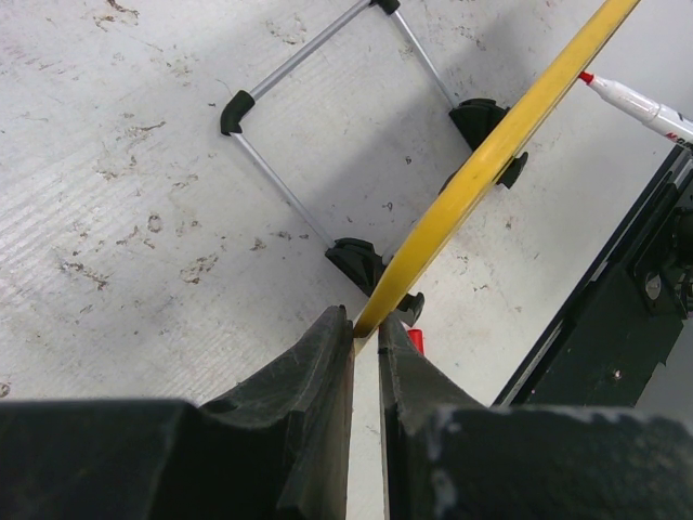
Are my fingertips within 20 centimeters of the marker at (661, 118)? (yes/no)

Yes.

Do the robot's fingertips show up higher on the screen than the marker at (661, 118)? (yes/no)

No.

